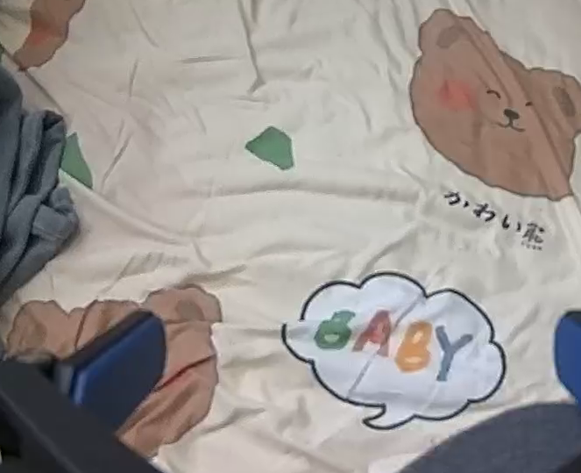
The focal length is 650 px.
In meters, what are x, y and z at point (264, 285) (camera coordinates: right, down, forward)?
(-0.022, 0.040, 0.535)

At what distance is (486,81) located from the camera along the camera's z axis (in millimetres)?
579

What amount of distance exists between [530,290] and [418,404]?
0.427 feet

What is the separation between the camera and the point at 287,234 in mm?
548

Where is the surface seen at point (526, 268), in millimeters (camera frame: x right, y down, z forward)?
(192, 30, 512)

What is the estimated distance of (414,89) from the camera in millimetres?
587

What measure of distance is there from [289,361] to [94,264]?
19.3 cm

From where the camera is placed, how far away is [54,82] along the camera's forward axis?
0.623m

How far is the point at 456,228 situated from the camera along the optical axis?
531 millimetres

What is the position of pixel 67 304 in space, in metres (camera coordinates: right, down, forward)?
(-0.198, 0.063, 0.551)

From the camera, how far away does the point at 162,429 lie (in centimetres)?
50.2

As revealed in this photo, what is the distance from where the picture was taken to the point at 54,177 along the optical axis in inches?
22.77

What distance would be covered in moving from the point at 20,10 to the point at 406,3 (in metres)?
0.422

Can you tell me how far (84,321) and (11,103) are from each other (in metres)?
0.219

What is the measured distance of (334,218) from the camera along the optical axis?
0.548 meters

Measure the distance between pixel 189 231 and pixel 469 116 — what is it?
0.887ft

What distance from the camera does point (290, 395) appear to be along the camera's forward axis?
500mm

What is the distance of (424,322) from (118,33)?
0.415 m
